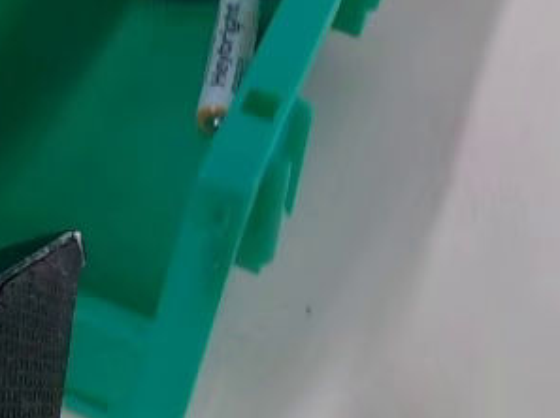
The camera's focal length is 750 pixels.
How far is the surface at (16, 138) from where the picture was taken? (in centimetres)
22.7 centimetres.

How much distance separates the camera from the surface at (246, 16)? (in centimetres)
24.4 centimetres.

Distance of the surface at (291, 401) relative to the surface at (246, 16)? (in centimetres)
12.4 centimetres.

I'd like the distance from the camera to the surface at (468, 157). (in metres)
0.250 metres.

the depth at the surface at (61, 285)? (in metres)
0.088 metres.

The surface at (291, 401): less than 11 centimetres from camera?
No.

